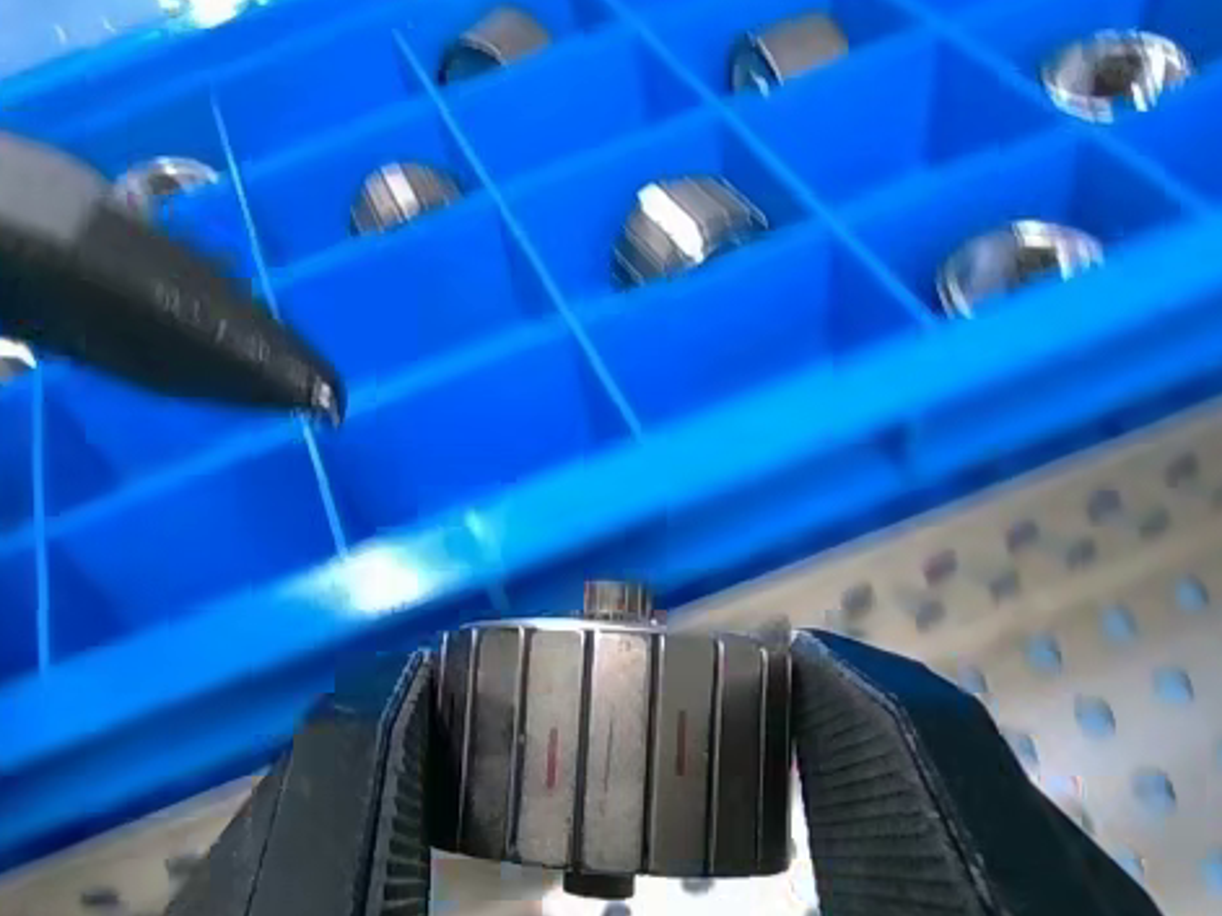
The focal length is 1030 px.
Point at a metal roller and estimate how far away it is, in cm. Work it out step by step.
Pixel: (618, 743)
Opposite edges: (450, 736), (789, 745)
Apparent size = sqrt((789 - 450)**2 + (745 - 736)**2) = 339 px
Real size ~ 3.3 cm
Depth = focal length * real size / apparent size = 1030 * 3.3 / 339 = 10.0 cm
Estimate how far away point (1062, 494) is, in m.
0.20
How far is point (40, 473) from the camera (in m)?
0.22
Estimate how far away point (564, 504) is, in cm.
16.8
